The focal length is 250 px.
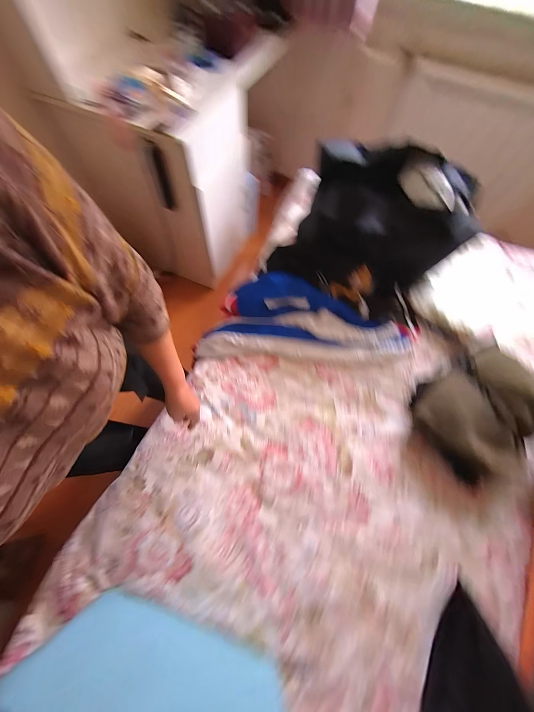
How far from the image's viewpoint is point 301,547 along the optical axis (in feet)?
2.077

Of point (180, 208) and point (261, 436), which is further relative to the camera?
point (180, 208)

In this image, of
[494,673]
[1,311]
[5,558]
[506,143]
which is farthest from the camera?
[506,143]

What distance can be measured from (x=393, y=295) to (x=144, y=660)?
3.538 feet

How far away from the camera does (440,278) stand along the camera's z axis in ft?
2.790

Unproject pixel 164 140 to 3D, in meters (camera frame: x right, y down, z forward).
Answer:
(-0.328, -0.687, 0.801)

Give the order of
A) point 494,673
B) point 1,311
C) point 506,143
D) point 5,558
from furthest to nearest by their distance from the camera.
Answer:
point 506,143
point 5,558
point 494,673
point 1,311

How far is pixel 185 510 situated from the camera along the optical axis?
24.82 inches

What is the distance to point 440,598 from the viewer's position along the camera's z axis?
2.012ft

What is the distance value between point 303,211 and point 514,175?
114.0 cm

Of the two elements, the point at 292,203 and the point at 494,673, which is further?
the point at 292,203

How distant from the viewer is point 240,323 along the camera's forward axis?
0.829 metres

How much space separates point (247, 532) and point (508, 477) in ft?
2.279

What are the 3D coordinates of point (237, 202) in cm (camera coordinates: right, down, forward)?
(-14.4, -75.0, 122.9)

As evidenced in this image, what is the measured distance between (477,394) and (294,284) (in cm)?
59.4

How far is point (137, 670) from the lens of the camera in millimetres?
423

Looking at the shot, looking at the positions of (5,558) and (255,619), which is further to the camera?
(5,558)

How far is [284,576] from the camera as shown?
61.4cm

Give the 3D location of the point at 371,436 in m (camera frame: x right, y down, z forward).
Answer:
(0.310, 0.239, 0.746)

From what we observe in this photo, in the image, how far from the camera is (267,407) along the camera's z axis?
749 mm

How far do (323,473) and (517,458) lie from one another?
0.503 m

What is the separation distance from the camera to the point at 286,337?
0.811m

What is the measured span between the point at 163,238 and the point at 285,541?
1.299m
